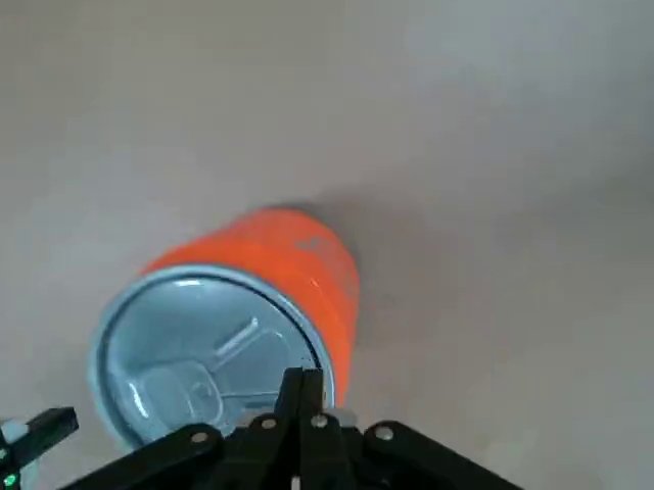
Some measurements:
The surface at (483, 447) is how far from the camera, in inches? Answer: 18.6 inches or so.
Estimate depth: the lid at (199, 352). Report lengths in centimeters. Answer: Maybe 24.3 centimeters.
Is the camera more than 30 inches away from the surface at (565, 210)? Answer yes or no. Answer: No
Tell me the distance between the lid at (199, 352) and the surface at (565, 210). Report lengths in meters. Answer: roughly 0.376 meters
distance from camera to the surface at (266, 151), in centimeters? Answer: Around 42.1 centimeters.
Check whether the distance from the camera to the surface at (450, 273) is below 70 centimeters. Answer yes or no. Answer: Yes
